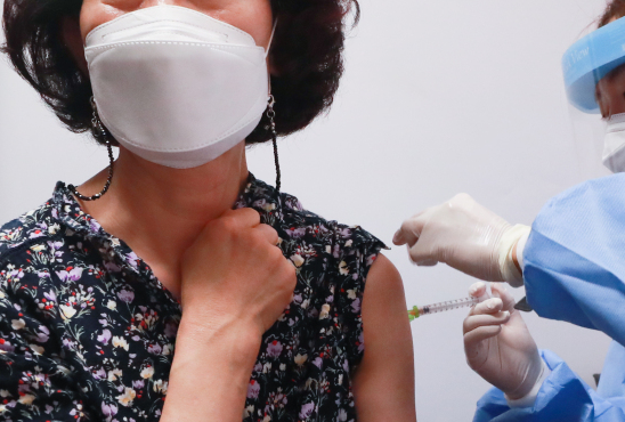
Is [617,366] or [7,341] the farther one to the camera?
[617,366]

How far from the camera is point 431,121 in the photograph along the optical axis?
1.56m

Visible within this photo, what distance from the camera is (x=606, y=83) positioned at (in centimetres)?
122

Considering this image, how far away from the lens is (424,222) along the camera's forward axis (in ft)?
3.83

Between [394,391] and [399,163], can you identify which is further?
[399,163]

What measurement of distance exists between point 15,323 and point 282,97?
550mm

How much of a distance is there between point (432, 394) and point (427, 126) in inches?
21.9

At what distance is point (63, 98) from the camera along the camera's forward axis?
115cm

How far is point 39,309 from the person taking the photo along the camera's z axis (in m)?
0.80

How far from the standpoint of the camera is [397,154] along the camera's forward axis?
1.51 m

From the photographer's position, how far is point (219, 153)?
926 millimetres

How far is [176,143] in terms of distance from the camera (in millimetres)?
895

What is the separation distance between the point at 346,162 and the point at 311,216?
0.43m

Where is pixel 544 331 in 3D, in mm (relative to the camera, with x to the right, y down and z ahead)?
(524, 271, 1601)

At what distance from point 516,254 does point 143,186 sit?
1.65ft

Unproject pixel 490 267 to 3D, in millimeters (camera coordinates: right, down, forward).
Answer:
(260, 83, 1047)

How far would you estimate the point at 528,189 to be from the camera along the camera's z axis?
64.6 inches

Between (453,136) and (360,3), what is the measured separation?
327mm

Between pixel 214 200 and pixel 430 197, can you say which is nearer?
pixel 214 200

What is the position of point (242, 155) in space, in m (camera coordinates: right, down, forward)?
(-0.09, -0.07, 1.06)

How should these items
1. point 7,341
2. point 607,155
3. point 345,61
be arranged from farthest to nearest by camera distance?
point 345,61
point 607,155
point 7,341

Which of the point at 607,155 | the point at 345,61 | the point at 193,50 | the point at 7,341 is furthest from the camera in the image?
the point at 345,61

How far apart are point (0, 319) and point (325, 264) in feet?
1.33
